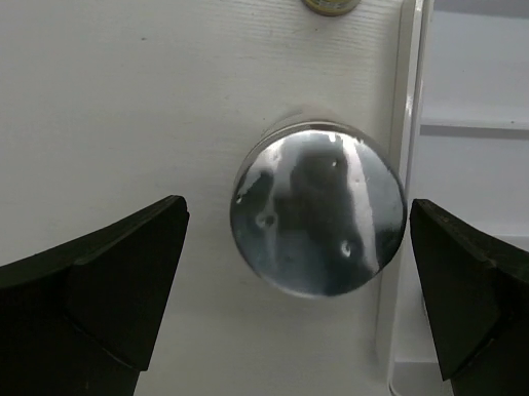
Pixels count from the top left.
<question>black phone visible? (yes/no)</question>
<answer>No.</answer>
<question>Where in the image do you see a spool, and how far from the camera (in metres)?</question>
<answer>I can't find the spool in this picture.</answer>
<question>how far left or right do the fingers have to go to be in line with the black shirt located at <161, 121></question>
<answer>I don't see the black shirt anywhere in the frame.</answer>
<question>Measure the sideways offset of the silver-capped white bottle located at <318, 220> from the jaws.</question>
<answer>Right: 0.008 meters.</answer>
